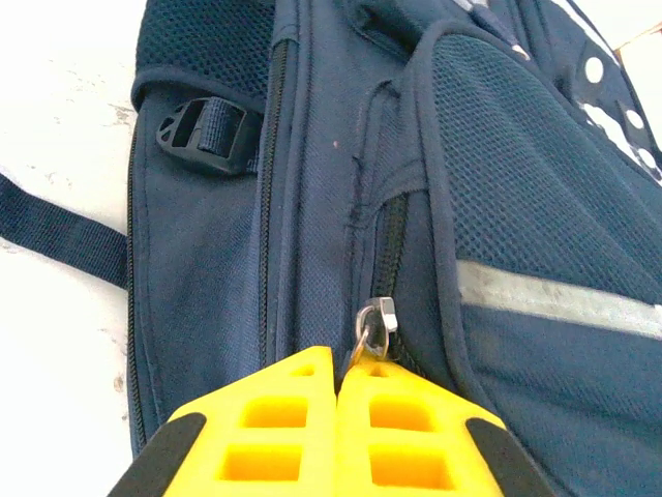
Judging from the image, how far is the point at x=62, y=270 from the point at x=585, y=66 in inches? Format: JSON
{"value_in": 12.3}

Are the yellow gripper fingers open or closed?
Closed, or nearly so

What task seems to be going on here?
The gripper seems to be working a zip on a bag.

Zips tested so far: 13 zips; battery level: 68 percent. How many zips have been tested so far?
So far, 13 zips have been tested.

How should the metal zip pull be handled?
Grip it firmly and pull smoothly along the line of the zip so it doesn't snag the fabric.

